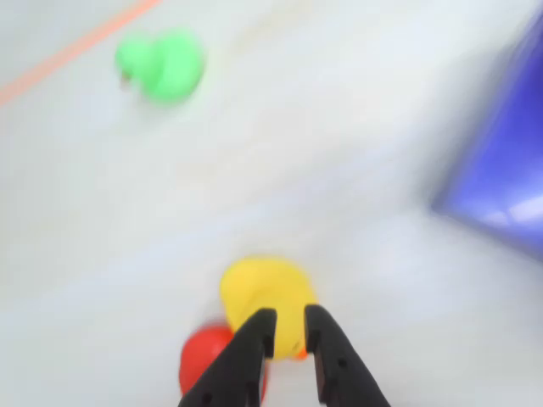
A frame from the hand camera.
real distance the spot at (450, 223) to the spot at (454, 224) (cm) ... 0.2
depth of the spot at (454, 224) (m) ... 0.177
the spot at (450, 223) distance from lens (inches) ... 7.0
